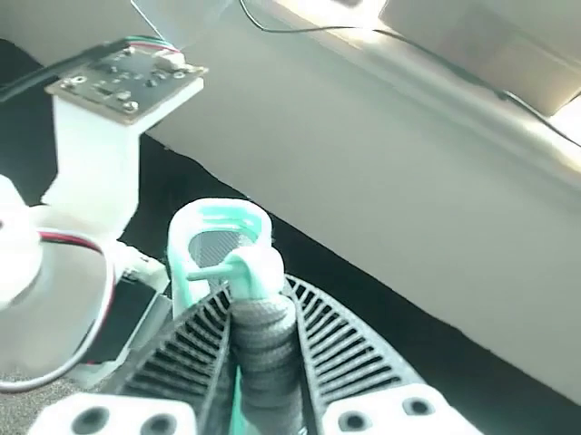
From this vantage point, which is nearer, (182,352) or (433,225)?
(182,352)

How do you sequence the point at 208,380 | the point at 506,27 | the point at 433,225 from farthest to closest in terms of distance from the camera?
the point at 433,225, the point at 506,27, the point at 208,380

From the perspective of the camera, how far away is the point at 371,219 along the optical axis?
463 millimetres

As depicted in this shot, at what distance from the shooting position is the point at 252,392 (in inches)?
4.17

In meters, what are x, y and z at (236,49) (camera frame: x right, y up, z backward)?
(-0.051, 0.165, -0.421)

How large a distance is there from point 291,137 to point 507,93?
0.681ft

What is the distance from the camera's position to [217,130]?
1.610ft

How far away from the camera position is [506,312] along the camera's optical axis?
18.18 inches

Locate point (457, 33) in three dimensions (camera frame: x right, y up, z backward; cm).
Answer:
(13.9, 14.5, -33.7)

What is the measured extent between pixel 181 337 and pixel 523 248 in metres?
0.408

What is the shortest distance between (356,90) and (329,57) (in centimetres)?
4.0

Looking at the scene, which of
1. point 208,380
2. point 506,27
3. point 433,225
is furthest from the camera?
point 433,225

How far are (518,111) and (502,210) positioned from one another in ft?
0.318

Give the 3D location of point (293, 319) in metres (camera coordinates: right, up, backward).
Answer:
(0.002, -0.027, -0.103)

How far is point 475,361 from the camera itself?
1.794ft

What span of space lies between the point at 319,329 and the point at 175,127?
0.464 m

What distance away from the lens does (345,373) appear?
8.8cm

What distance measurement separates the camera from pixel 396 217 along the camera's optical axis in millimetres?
447

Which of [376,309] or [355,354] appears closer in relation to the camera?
[355,354]

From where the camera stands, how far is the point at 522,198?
1.261ft

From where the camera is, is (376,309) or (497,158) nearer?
(497,158)

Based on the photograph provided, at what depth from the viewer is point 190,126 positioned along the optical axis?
50.7 cm

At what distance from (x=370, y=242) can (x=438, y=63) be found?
0.209 metres
